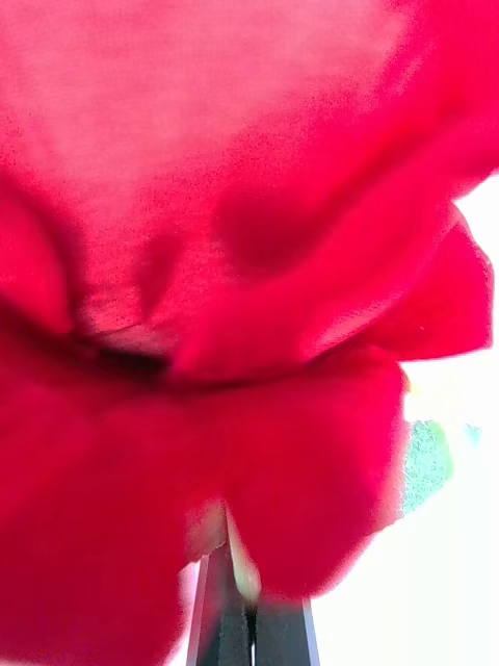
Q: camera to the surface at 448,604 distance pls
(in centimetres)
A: around 10.9cm
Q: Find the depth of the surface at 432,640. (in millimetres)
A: around 113mm
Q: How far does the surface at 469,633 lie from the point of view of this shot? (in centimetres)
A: around 11.1cm
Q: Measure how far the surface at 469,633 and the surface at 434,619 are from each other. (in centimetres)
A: around 1.1cm
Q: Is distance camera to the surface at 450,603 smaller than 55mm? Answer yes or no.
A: no
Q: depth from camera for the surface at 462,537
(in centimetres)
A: around 10.3cm
